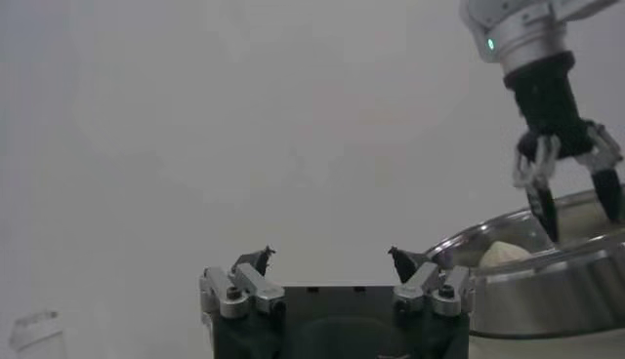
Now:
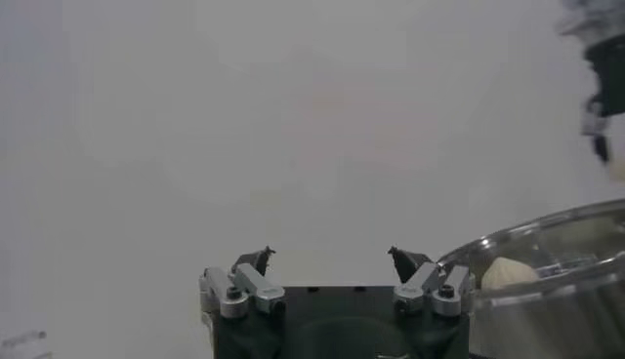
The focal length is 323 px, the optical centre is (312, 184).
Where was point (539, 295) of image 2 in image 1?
[532, 271]
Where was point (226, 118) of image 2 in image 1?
[229, 105]
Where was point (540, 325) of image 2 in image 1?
[532, 300]
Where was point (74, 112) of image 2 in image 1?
[80, 99]
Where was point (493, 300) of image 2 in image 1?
[488, 278]
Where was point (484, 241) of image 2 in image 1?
[483, 226]
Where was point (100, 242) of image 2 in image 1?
[107, 226]
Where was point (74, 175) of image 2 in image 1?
[81, 161]
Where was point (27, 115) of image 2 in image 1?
[34, 102]
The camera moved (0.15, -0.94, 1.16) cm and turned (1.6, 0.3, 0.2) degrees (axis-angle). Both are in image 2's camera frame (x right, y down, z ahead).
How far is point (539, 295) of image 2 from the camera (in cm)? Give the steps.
In image 1: (532, 271)
Lens distortion: small
With the camera's turn undone = (532, 271) rotated by (-1.6, -0.3, -0.2) degrees = (532, 280)
Parallax in y = 280 - 295 = -15 px
Pixels from centre = 280 - 184 = 96 px
Depth = (focal length * move down - pixels from centre * move ahead) / parallax = (323 * (-0.94) - 96 * 1.16) / (-15) = (-303.62 - 111.36) / (-15) = -414.98 / (-15) = 27.7 cm
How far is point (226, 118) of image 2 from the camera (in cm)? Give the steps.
In image 1: (229, 105)
Lens distortion: small
With the camera's turn undone = (229, 105) rotated by (-1.6, -0.3, -0.2) degrees = (227, 115)
Parallax in y = 115 - 118 = -3 px, too small to triangulate
Depth ≈ 66.8 cm
